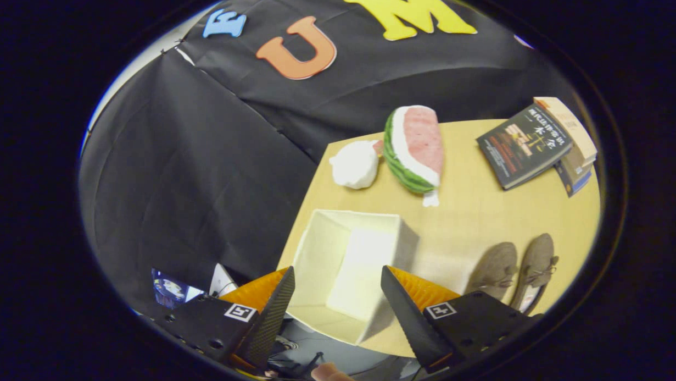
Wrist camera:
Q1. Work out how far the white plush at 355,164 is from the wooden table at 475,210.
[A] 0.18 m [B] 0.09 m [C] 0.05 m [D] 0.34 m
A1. [D] 0.34 m

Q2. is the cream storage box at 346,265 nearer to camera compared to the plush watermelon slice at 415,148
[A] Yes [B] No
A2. [B] No

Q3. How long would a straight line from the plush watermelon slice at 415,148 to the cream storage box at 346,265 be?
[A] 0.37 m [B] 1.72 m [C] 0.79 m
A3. [A] 0.37 m

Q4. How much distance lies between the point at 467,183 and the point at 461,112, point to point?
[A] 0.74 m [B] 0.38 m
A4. [B] 0.38 m

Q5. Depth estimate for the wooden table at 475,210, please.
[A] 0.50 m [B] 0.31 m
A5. [B] 0.31 m

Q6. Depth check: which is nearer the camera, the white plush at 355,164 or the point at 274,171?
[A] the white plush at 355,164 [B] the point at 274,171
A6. [A] the white plush at 355,164

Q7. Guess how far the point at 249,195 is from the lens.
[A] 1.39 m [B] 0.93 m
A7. [B] 0.93 m

